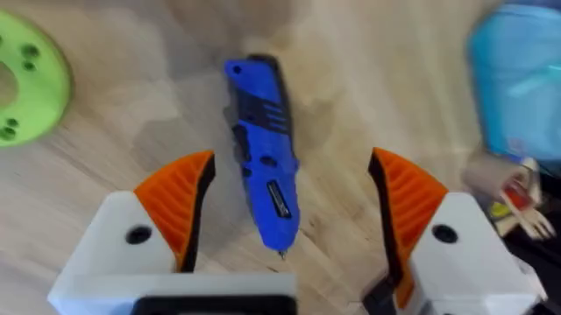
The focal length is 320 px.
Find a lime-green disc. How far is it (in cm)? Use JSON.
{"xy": [26, 83], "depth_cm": 21.2}
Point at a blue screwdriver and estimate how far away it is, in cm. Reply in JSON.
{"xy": [264, 149], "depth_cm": 28.2}
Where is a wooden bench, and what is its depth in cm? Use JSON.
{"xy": [368, 80], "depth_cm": 34.0}
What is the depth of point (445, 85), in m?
0.387
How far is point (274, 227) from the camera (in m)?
0.320
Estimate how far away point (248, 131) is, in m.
0.276
